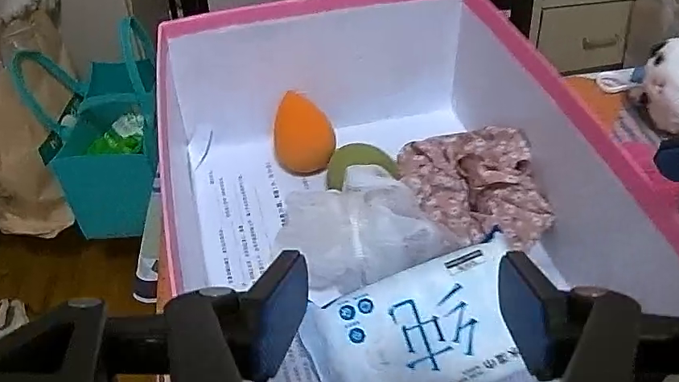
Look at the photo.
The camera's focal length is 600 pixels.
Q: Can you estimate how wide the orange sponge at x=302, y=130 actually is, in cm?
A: 3.9 cm
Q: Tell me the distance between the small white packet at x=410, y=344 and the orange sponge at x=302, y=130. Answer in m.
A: 0.161 m
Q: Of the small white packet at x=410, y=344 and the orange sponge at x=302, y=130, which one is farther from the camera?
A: the orange sponge
